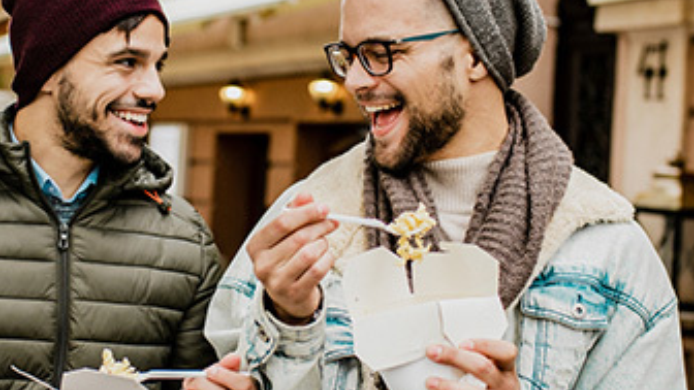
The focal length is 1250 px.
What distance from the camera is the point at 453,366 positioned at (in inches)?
64.4

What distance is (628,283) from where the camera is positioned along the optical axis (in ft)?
6.41

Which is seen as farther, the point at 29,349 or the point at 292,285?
the point at 29,349

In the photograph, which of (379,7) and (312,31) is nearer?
(379,7)

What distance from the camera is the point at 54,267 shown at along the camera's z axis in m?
2.20

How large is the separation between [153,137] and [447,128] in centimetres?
1206

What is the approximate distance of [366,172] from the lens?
6.90 ft

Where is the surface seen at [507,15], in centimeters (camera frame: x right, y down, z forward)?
(26, -29, 205)

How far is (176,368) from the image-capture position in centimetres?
230

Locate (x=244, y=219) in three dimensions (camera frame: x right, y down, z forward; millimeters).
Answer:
(-1066, 257, 12963)

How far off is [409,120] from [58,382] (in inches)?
30.5

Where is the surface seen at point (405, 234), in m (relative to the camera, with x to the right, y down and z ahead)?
(0.08, 0.05, 1.72)

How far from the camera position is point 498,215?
6.38ft

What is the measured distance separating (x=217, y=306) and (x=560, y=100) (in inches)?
241

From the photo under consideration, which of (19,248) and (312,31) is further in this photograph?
(312,31)

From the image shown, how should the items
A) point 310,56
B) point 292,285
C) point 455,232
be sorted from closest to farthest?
point 292,285, point 455,232, point 310,56

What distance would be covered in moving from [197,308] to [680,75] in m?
4.76

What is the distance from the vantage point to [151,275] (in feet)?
7.42

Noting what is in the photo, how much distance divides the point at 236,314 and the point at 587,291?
1.89 ft

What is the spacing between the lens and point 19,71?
90.7 inches

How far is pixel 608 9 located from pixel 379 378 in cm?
530

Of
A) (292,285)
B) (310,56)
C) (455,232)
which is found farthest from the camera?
(310,56)

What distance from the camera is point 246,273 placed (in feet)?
6.90
